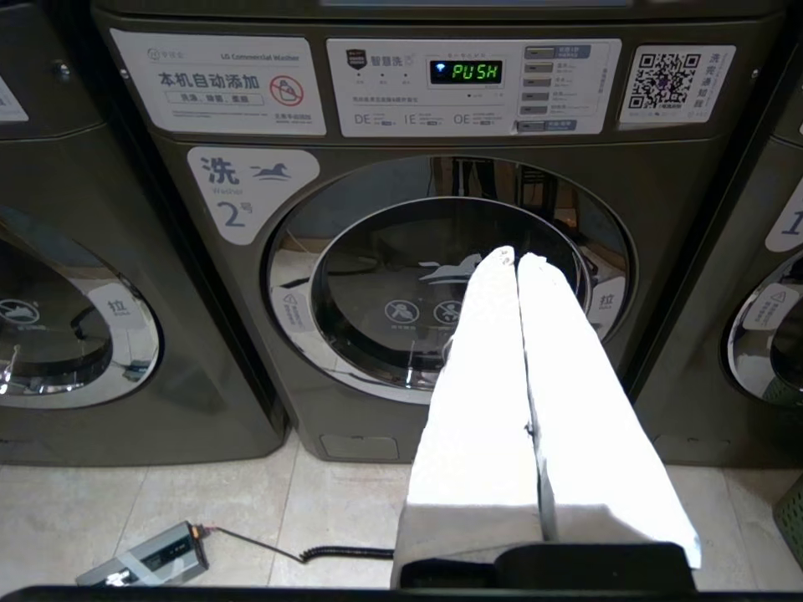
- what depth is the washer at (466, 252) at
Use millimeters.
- 759 millimeters
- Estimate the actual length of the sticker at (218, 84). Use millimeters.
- 182 millimeters
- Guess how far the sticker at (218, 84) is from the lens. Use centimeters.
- 54.1 centimeters
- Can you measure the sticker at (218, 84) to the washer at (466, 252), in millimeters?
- 358 millimeters
